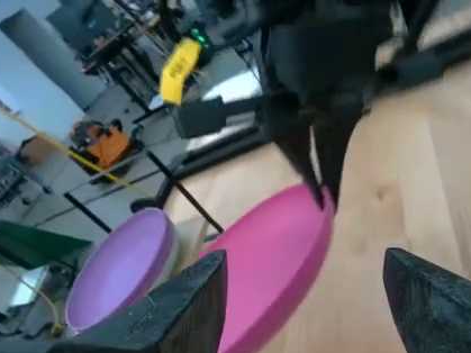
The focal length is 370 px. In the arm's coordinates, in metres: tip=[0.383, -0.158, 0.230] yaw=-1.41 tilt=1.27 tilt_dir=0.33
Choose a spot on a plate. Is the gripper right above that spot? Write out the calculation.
Plate: at (265, 275)
Going straight down, the gripper lands: below the picture
Gap right in the picture ≈ -0.074 m
Gap up in the picture ≈ 0.097 m
Picture right, in the arm's axes = (cos(yaw), sin(yaw)) = (cos(-1.41), sin(-1.41)) = (0.160, -0.987)
Picture up, in the arm's axes = (-sin(yaw), cos(yaw)) = (0.987, 0.160)
Move = gap right × picture right + gap up × picture up = -0.074 × (0.160, -0.987) + 0.097 × (0.987, 0.160) = (0.084, 0.089) m
Goal = tip + move = (0.383, -0.158) + (0.084, 0.089) = (0.467, -0.069) m
Distance to move = √(0.084² + 0.089²) = 0.122 m
Lined up (within 0.02 m)? 0.122 ≥ 0.02, so no
